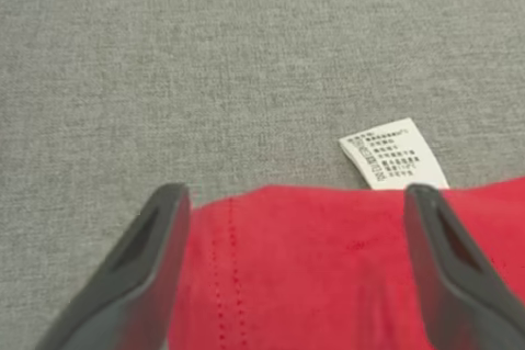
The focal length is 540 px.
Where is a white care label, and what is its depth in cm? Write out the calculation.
Location: (394, 155)
Opposite edges: (359, 174), (431, 150)
Size in the image = sqrt((431 - 359)**2 + (174 - 150)**2) = 76 px
Actual size ~ 2.5 cm
Depth = focal length * actual size / size in the image = 540 * 2.5 / 76 = 17.8 cm
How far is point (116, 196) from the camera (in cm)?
15.9
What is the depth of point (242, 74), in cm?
18.4
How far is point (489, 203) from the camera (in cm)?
16.0
